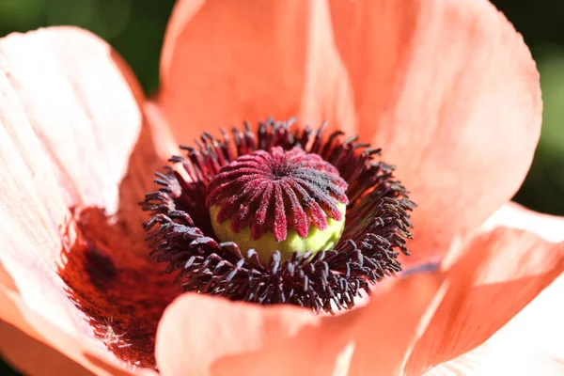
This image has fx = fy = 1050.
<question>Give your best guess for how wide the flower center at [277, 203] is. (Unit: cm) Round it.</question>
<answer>2 centimetres</answer>
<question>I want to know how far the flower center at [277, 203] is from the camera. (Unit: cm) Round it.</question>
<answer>17 centimetres</answer>
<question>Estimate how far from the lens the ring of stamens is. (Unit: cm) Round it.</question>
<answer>16 centimetres</answer>
